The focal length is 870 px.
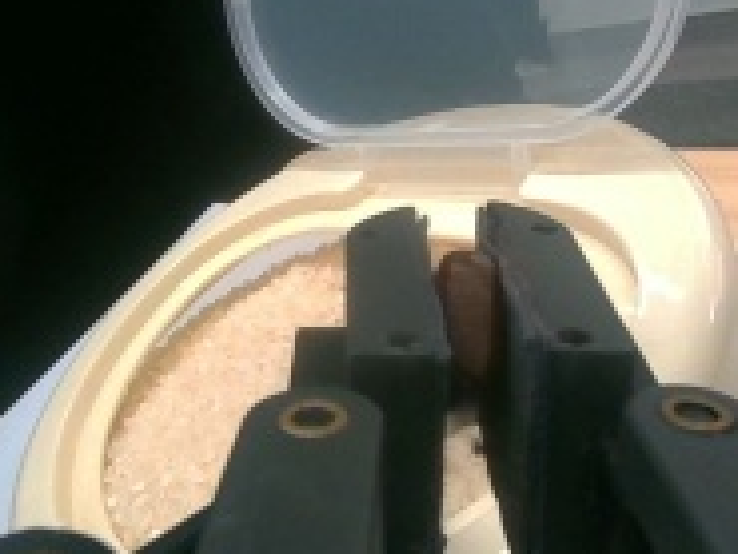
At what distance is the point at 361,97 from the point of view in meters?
0.281

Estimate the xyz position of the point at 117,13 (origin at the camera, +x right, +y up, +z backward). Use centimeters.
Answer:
(-38.6, 40.6, -131.3)

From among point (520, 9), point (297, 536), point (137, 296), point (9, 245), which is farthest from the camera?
point (9, 245)

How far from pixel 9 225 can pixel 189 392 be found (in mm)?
1090

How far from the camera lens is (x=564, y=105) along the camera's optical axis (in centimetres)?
22.6

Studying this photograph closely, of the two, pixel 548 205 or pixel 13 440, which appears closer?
pixel 548 205

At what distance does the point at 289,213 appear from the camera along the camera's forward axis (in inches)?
11.53

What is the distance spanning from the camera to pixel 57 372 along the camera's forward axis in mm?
594

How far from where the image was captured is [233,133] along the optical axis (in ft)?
4.922

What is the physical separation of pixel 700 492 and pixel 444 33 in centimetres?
20.4

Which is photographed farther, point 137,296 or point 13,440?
point 13,440

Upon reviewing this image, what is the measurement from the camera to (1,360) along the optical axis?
4.119ft

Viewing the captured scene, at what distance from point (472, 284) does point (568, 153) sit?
0.488ft

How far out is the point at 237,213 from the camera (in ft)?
0.994

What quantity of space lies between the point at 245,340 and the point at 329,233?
0.044 metres

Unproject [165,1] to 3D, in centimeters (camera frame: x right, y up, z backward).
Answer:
(-32.6, 44.3, -137.0)

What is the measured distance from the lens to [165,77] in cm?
138.9

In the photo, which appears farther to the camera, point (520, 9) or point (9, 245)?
point (9, 245)

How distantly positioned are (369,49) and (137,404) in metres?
0.130

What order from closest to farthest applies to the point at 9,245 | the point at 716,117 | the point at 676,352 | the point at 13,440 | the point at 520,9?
the point at 676,352 → the point at 520,9 → the point at 13,440 → the point at 9,245 → the point at 716,117

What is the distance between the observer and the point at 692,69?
1.865 m

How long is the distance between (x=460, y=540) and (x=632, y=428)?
0.098 metres

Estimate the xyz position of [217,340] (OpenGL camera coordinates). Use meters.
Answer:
(-0.048, -0.020, -0.275)
